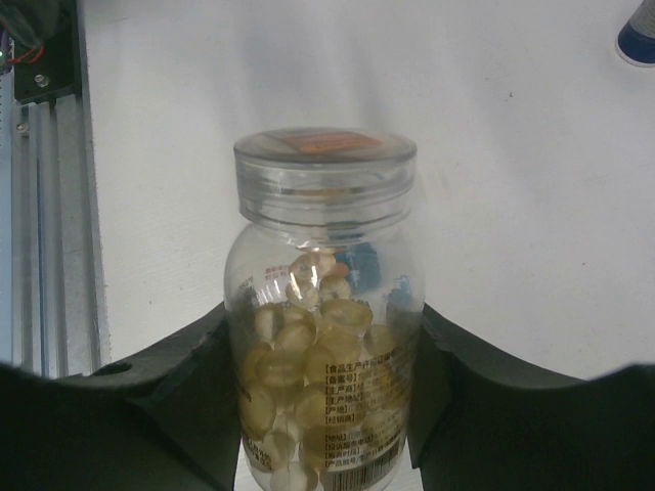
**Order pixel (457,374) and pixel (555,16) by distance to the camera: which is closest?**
The nearer one is pixel (457,374).

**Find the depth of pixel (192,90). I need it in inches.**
Its depth is about 16 inches.

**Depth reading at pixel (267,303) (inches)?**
Maybe 3 inches.

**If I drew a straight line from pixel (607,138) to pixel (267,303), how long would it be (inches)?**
Looks like 15 inches.

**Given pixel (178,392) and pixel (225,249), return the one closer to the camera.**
Pixel (178,392) is nearer the lens.

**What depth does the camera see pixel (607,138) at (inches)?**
It's about 14 inches away.

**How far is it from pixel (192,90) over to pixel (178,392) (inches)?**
Close to 16 inches.

